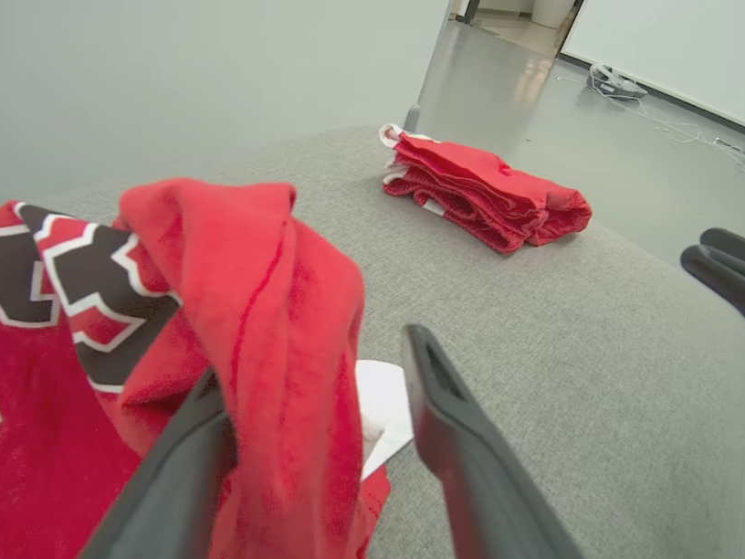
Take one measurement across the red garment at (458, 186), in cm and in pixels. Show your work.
Physical span ≈ 17.3 cm
Opposite edges: (393, 158), (565, 233)
Apparent span = sqrt((565 - 393)^2 + (233 - 158)^2) = 188 px
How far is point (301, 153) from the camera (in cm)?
45.0
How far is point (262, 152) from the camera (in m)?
0.444
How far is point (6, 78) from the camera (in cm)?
48.6
